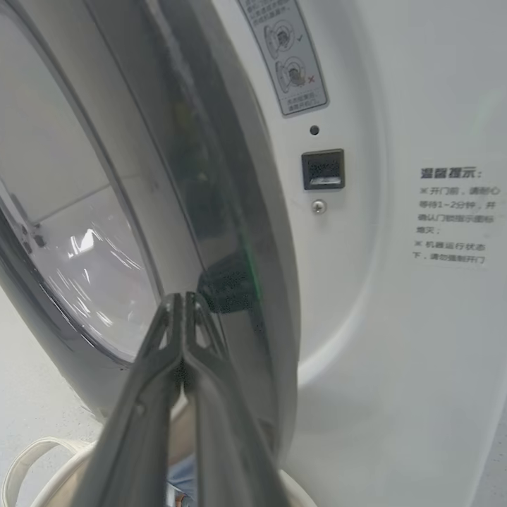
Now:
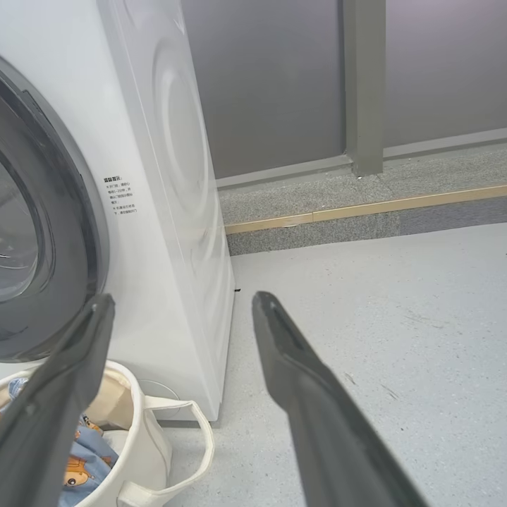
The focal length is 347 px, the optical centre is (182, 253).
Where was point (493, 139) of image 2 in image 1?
out of view
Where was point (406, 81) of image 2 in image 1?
out of view
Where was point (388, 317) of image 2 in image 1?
out of view
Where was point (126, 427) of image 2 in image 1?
out of view
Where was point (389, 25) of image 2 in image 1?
out of view
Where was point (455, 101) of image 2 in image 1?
out of view
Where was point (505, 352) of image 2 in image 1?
out of view
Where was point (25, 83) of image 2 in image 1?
out of view
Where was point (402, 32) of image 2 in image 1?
out of view
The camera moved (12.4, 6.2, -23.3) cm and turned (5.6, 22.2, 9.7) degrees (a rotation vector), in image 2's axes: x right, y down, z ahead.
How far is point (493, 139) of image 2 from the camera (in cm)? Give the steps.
Match in image 1: out of view, so can't triangulate
Depth ≈ 108.4 cm
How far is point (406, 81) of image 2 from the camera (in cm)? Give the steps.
Match in image 1: out of view, so can't triangulate
Depth ≈ 107.2 cm
